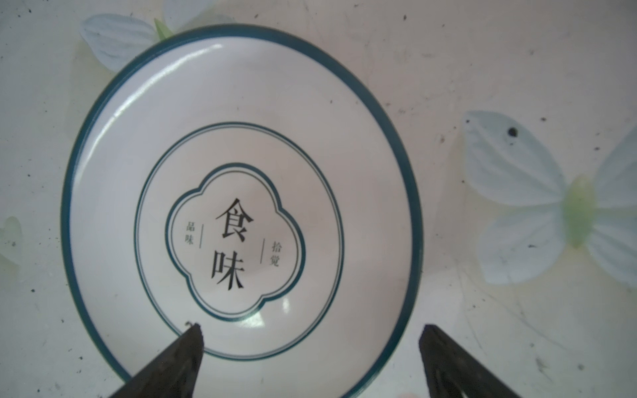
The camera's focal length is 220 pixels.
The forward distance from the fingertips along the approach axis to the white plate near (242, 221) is 4.2 centimetres.
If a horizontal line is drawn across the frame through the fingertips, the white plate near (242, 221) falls above it.
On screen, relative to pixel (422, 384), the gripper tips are higher.
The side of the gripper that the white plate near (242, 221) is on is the left.
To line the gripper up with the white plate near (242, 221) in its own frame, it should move 3.6 centimetres to the left and 2.9 centimetres up.
